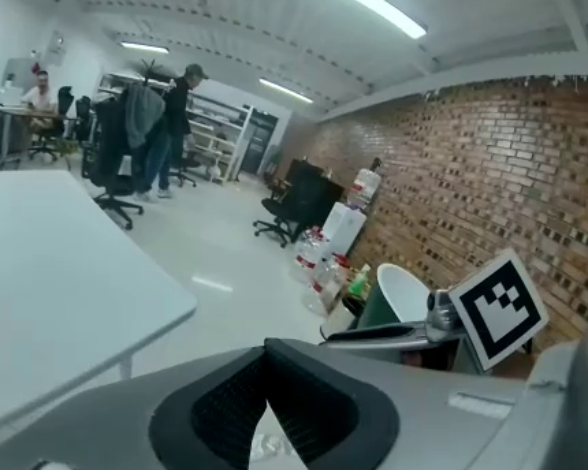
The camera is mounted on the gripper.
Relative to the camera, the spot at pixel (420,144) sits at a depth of 71 in.
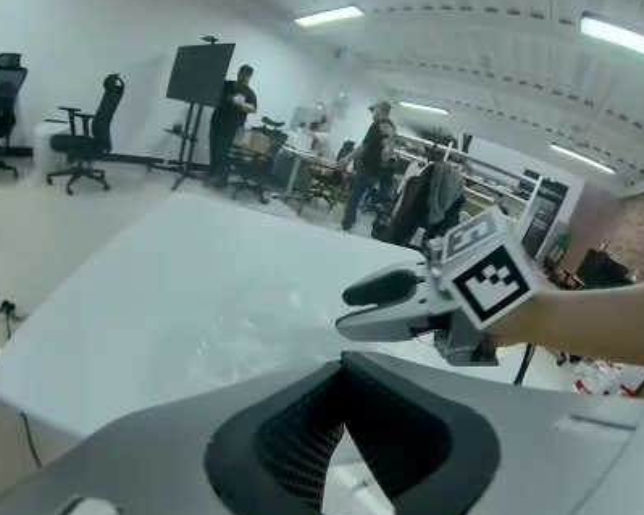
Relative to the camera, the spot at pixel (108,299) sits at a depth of 10 in.
